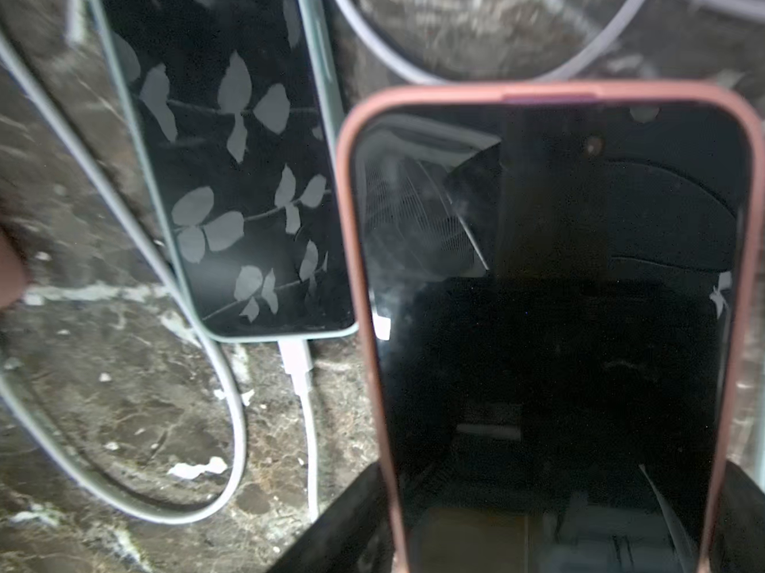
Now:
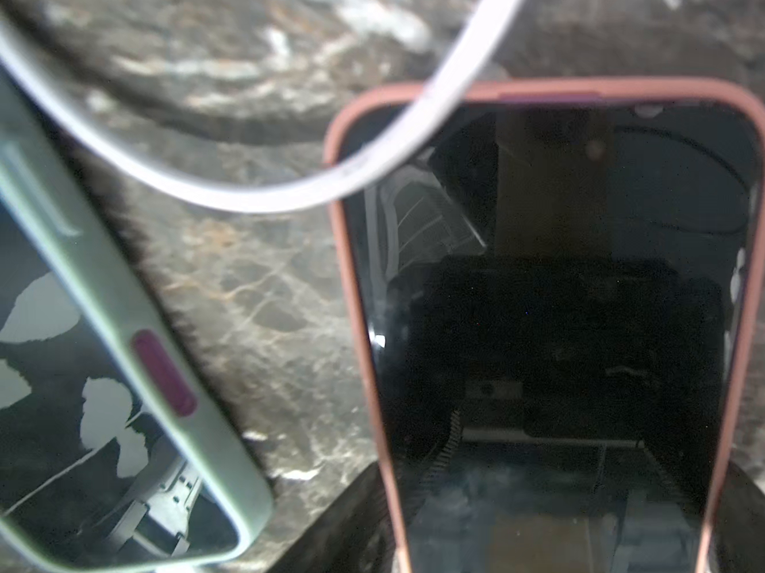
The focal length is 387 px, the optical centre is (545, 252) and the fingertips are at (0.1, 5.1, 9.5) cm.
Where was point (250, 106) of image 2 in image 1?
[450, 26]
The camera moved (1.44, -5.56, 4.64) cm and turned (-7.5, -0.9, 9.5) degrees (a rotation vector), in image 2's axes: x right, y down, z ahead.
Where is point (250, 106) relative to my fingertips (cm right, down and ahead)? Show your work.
In image 1: (450, 26)
Lens distortion: small
Without the rotation = (450, 26) rotated by (7.5, 0.9, -9.5) degrees = (405, -26)
Parallax in x = 405 - 250 = 155 px
Pixels from centre = 405 - 545 = -140 px
Depth = (focal length × move right - pixels from centre × move ahead) / parallax = (387 × 1.44 - (-140) × 4.64) / 155 = (557.28 - (-649.6)) / 155 = 1206.88 / 155 = 7.8 cm
Right of the camera ≈ -6.0 cm
Down from the camera ≈ -2.8 cm
Offset = (right, down, depth) - fingertips = (-6.0, -2.8, 7.8) - (0.1, 5.1, 9.5) = (-6.1, -7.9, -1.7) cm
Would the fingertips close on that exact spot? no
